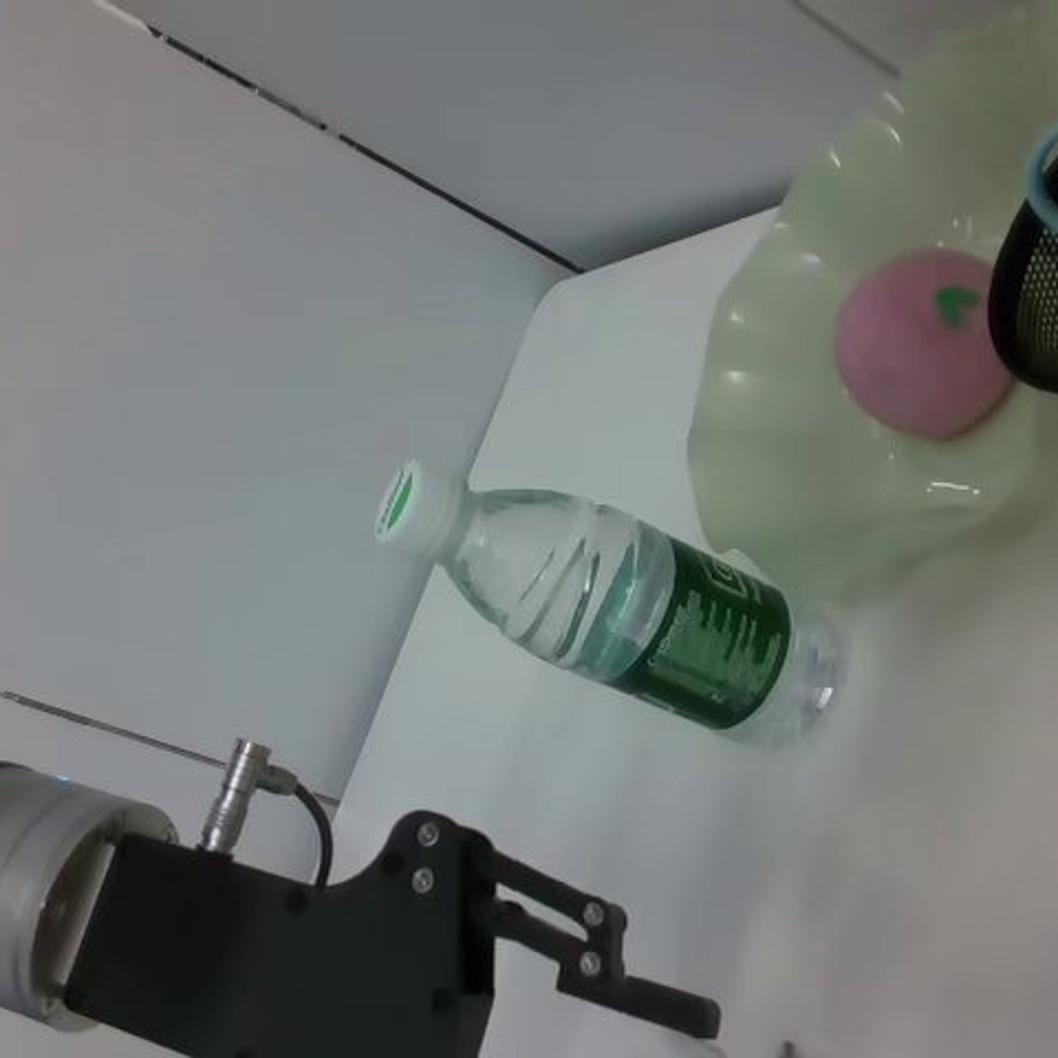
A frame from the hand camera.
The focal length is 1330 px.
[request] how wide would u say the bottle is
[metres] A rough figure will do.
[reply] 0.06 m
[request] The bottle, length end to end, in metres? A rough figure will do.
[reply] 0.18 m
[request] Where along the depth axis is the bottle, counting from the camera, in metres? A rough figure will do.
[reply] 0.45 m
